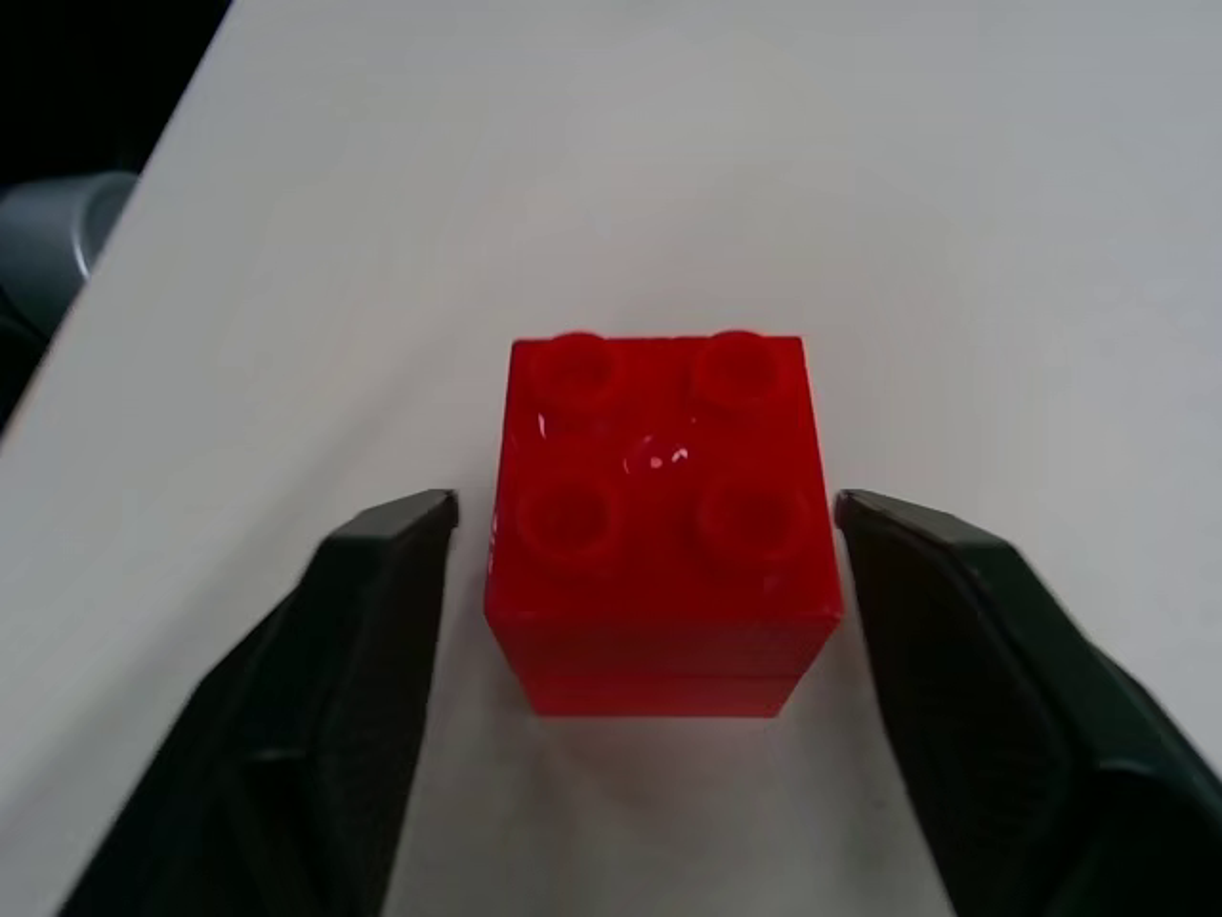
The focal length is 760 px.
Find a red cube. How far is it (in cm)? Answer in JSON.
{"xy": [663, 583], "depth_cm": 7.6}
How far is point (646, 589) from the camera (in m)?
0.08
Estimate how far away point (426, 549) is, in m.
0.09
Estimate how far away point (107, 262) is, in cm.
15.3
